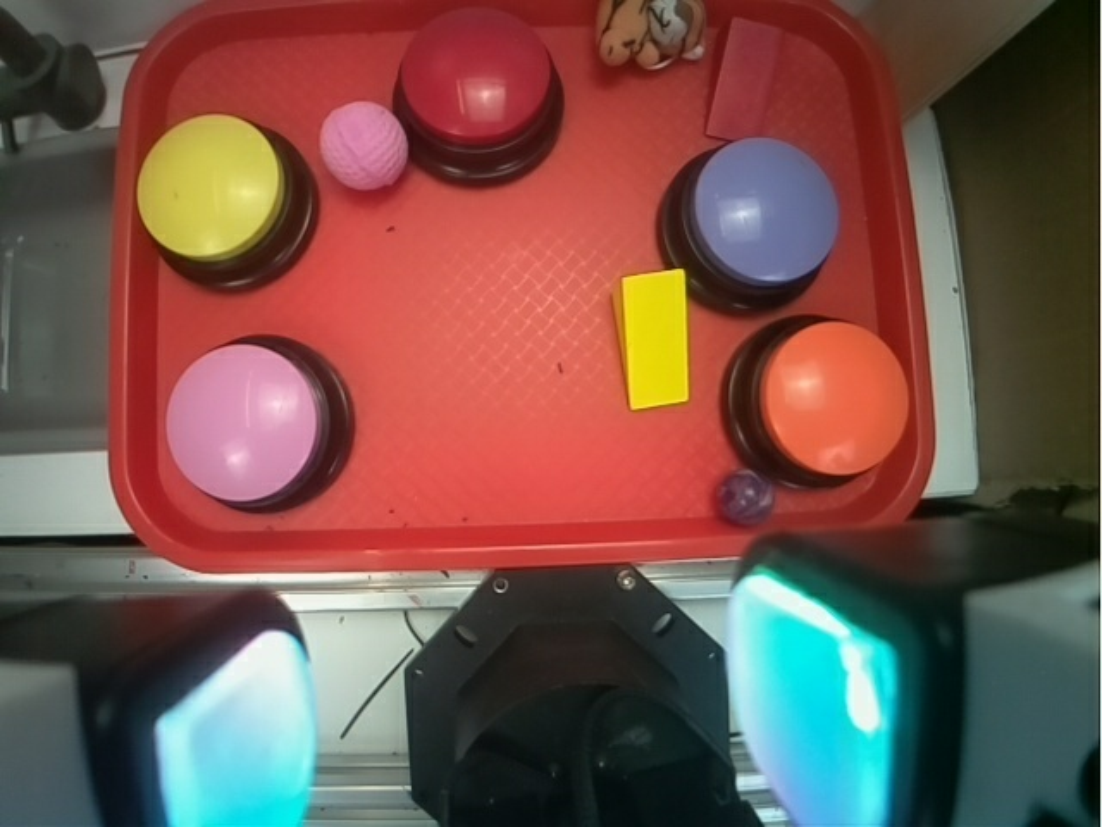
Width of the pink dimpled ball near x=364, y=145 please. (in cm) ~4.1 cm
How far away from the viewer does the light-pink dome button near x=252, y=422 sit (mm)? ~243 mm
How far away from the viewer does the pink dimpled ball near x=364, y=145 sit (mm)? ~259 mm
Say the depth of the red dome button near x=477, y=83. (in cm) ~25.8 cm
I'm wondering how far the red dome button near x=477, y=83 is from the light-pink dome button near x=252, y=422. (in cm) ~18.5 cm
